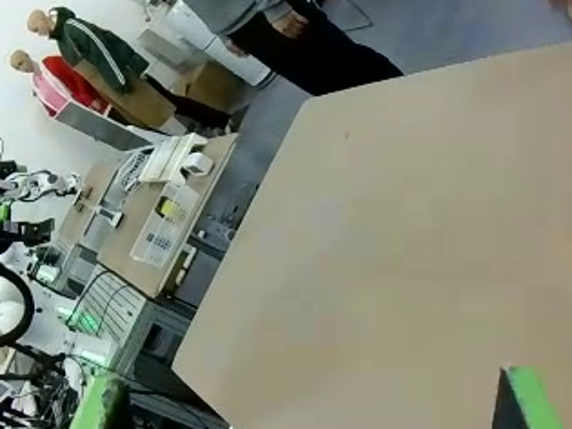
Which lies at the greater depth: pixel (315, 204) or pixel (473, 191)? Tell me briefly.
Pixel (315, 204) is the farther one.

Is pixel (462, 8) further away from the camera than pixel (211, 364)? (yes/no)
yes

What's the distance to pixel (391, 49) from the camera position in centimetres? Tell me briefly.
Roughly 323.3 centimeters.

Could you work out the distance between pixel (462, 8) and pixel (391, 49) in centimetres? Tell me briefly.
Roughly 49.9 centimeters.

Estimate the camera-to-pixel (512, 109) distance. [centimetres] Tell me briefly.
Depth: 73.9 centimeters.

